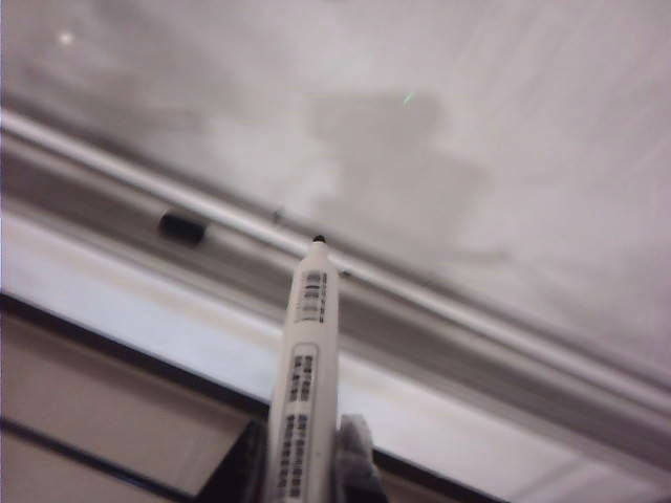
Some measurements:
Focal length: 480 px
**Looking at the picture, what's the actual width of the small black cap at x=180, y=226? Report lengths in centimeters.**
2.1

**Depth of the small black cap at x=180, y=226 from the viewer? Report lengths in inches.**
14.9

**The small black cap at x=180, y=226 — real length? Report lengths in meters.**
0.036

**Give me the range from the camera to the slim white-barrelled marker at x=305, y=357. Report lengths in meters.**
0.111

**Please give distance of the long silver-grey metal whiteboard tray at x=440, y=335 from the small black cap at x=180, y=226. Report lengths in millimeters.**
230

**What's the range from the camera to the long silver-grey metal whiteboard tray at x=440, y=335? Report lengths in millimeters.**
399

